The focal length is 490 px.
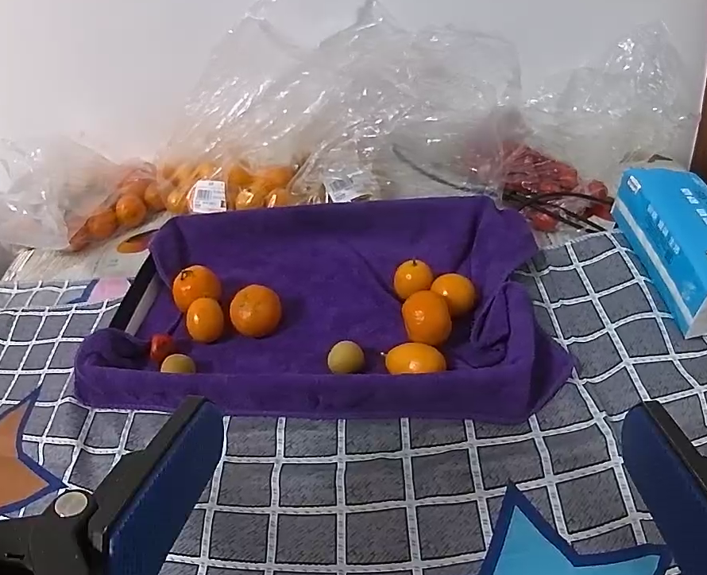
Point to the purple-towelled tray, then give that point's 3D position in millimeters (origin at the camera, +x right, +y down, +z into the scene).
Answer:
[303, 392], at (-33, 68, 313)

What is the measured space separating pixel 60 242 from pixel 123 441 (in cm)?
29.1

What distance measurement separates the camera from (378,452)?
0.303m

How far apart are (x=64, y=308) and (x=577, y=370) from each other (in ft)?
1.593

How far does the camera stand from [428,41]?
32.6 cm

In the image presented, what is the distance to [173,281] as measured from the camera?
405 mm

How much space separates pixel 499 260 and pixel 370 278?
0.109 metres

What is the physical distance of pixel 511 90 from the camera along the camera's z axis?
368mm

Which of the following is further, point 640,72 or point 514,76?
point 640,72

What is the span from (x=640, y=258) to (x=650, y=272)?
0.065 feet

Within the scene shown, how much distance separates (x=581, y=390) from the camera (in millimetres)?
305

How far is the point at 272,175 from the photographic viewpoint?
0.524 meters

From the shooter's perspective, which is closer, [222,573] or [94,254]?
[222,573]

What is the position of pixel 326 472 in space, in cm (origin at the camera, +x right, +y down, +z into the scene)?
(-1.9, 11.7, 29.5)

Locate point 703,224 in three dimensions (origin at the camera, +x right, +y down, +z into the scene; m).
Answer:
(0.274, -0.048, 0.313)

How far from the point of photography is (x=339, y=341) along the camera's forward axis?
1.223 ft

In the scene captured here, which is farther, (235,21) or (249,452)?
(235,21)

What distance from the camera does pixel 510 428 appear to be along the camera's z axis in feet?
0.966
